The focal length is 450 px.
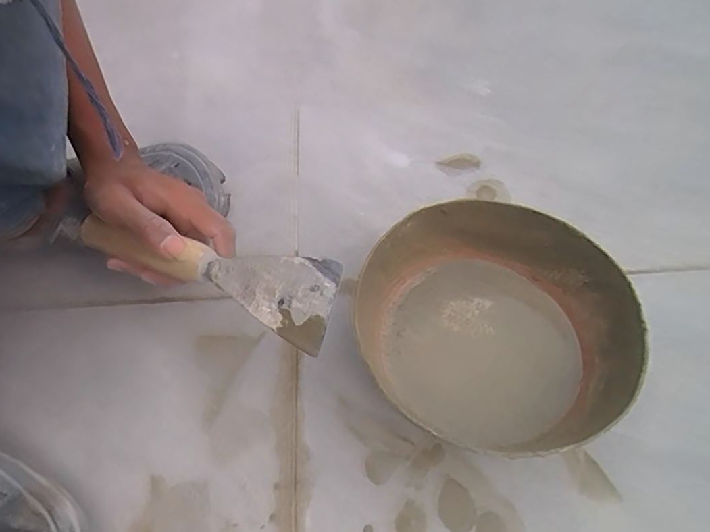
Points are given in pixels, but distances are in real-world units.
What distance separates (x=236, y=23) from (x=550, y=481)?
2.111 feet

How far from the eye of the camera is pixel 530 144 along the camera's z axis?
50.2cm

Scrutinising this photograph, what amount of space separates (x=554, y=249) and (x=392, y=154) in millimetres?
201

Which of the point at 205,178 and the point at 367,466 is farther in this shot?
the point at 205,178

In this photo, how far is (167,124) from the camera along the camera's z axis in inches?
20.60

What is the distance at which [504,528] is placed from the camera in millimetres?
306

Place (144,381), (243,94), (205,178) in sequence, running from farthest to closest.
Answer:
(243,94), (205,178), (144,381)

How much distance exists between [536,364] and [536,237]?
0.329ft

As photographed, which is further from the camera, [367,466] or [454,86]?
[454,86]

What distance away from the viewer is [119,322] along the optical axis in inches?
15.41

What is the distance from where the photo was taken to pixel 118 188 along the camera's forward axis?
0.327 meters

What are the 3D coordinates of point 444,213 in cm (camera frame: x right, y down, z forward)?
(7.0, -4.2, 36.1)

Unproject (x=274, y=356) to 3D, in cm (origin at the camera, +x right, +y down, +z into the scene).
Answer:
(-6.7, 7.5, 37.1)

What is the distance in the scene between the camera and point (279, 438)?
13.26 inches

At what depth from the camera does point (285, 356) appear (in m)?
0.370

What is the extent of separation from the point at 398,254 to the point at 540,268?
122 mm

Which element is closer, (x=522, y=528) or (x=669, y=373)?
(x=522, y=528)

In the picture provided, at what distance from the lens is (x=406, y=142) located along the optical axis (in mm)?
497

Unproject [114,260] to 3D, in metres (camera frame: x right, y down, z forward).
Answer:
(-0.196, -0.005, 0.359)

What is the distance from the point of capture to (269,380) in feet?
1.189

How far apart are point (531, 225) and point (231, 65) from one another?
420 millimetres

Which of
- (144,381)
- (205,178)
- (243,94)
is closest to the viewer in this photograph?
(144,381)

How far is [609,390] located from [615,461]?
2.34 inches
